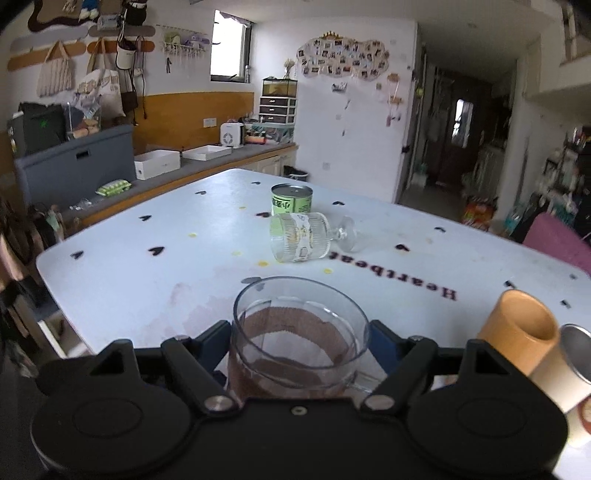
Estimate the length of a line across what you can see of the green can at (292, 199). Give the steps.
Actual size ≈ 6.9 cm
Edge pixels: (271, 199), (312, 199)
Size in pixels = 312 - 271 = 41 px
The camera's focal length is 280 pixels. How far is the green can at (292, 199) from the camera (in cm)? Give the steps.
Distance from the camera = focal length × actual size / size in pixels = 280 × 6.9 / 41 = 47.1 cm
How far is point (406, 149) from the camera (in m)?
2.390
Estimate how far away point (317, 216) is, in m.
0.415
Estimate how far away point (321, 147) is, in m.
2.630
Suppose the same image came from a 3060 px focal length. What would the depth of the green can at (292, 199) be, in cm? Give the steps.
Distance from the camera = focal length × actual size / size in pixels = 3060 × 6.9 / 41 = 515.0 cm
